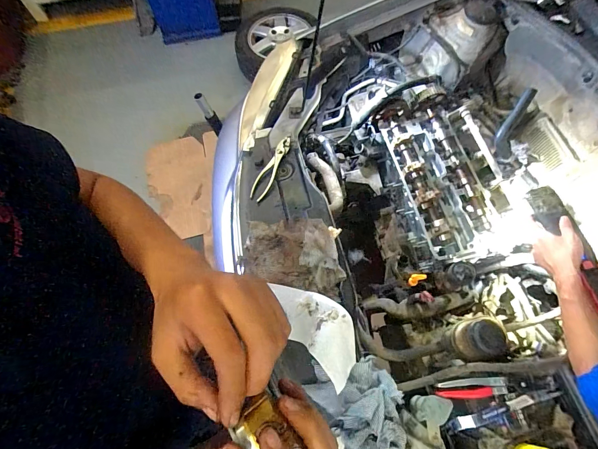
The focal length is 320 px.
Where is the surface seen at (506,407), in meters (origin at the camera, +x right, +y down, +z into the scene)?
(0.411, 0.362, 0.635)

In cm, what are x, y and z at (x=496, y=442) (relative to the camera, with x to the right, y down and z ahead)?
(37.3, 41.1, 60.6)

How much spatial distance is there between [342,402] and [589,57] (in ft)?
3.315

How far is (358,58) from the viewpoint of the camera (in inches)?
42.17

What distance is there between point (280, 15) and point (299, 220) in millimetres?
1825

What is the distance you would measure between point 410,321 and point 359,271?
38.7 centimetres

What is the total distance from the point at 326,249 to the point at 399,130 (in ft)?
1.409

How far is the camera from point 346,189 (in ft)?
3.676

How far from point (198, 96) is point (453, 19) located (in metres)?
0.860

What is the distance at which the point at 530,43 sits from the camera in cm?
93.3

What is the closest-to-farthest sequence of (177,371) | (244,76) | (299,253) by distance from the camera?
(177,371) < (299,253) < (244,76)

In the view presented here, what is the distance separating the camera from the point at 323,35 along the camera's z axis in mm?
1020

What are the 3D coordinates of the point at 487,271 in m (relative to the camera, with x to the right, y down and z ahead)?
(0.514, 0.127, 0.876)

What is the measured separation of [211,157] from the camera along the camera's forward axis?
1803 millimetres

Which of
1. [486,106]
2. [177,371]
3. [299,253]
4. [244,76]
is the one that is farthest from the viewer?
[244,76]

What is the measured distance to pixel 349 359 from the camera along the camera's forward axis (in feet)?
2.139

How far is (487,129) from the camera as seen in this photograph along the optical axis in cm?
98.2

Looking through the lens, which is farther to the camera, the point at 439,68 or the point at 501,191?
the point at 439,68

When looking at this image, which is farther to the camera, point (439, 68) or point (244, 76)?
point (244, 76)

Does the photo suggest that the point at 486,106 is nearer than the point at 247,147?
No

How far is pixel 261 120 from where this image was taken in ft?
3.146

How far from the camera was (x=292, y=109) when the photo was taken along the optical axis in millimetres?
932

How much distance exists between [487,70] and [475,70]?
0.083 m
